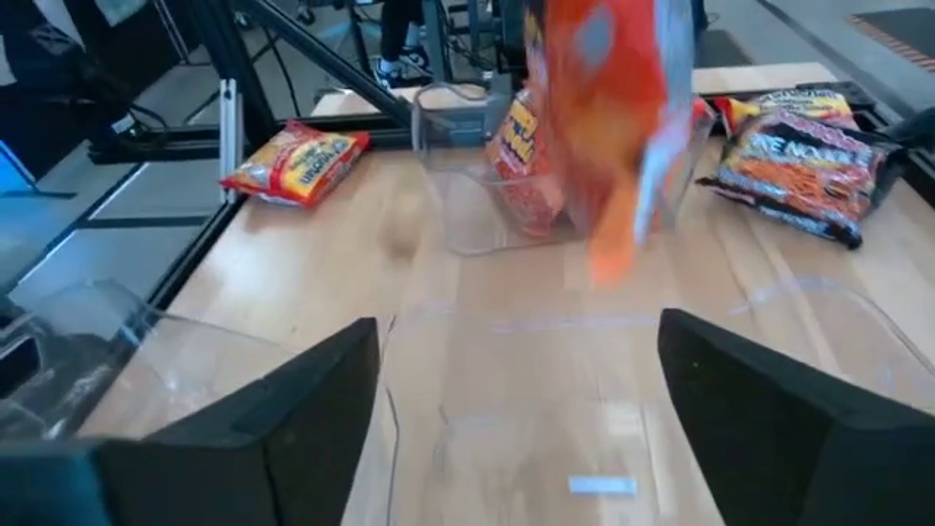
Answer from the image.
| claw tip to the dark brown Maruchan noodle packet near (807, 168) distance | 44 cm |
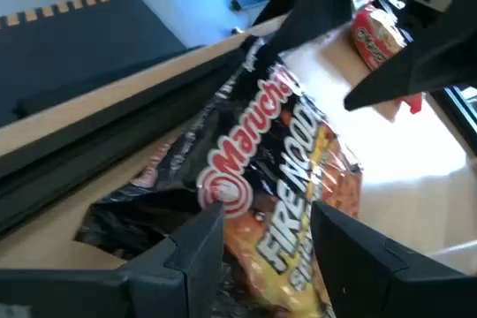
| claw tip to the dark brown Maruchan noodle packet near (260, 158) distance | 3 cm |
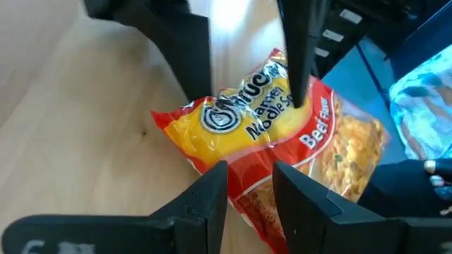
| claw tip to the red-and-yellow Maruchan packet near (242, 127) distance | 4 cm |
